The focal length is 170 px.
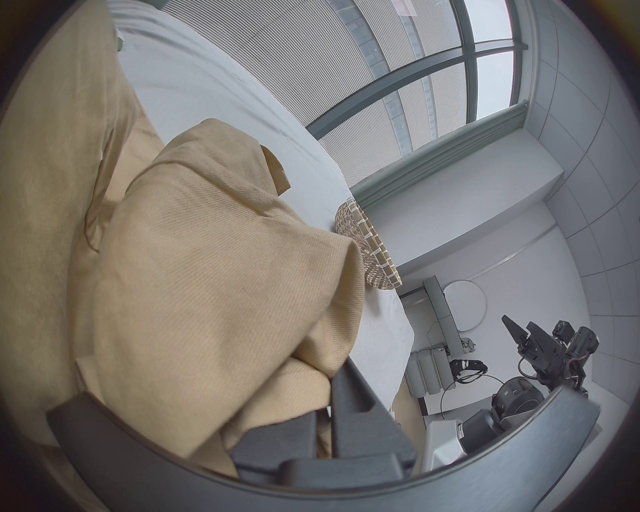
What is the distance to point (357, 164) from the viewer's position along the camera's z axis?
4.912 feet

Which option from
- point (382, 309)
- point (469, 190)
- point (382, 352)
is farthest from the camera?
point (469, 190)

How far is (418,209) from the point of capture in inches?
65.13

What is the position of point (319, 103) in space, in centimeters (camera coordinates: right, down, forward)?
(0.1, -111.8, 101.1)

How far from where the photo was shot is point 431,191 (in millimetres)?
1600

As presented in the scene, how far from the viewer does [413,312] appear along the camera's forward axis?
2037 millimetres

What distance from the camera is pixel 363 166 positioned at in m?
1.53

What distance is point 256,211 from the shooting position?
90mm

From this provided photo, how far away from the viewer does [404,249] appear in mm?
1694

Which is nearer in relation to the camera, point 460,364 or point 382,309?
point 382,309

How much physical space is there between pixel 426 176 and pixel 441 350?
1.94m

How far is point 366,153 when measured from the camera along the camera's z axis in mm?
1399

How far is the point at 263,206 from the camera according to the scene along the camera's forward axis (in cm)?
9.2

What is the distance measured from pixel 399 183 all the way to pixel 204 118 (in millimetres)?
1869

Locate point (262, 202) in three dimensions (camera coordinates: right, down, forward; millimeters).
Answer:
(-32, -30, 91)

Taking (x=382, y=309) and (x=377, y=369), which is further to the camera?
(x=382, y=309)

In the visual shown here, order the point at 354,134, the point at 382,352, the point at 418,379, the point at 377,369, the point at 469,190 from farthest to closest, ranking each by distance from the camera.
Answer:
the point at 418,379 > the point at 469,190 > the point at 354,134 > the point at 382,352 > the point at 377,369

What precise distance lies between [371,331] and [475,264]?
2393 millimetres

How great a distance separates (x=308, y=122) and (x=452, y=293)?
249.4 cm

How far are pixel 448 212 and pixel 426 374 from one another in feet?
5.91

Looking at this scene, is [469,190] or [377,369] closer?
[377,369]

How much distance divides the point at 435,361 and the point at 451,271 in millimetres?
1146

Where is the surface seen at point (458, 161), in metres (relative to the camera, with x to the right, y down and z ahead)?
(1.588, -1.078, 1.481)
